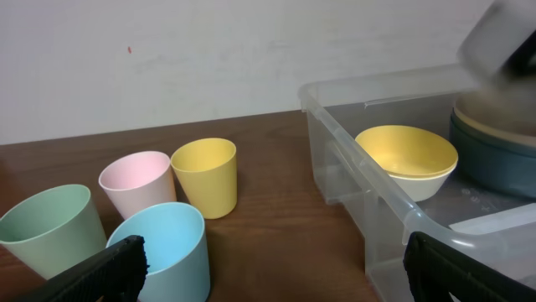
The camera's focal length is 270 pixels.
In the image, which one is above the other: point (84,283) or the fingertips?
the fingertips
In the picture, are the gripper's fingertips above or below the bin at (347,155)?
below
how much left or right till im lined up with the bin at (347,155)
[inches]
right by 2.5 in
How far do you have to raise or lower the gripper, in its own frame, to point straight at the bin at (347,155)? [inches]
down by 1.1 in
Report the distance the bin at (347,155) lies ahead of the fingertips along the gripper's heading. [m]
about 0.124 m
